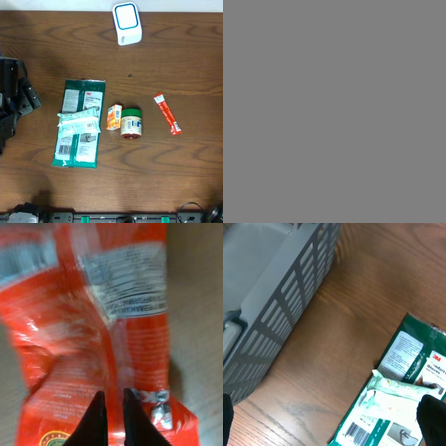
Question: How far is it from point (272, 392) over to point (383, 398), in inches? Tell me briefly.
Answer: About 8.1 in, straight-line.

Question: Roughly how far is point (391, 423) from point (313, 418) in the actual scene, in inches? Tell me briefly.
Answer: About 5.6 in apart.

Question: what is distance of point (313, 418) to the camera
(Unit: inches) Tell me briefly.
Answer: Somewhere near 14.8 in.

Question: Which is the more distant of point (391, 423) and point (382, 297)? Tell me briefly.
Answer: My answer is point (382, 297).

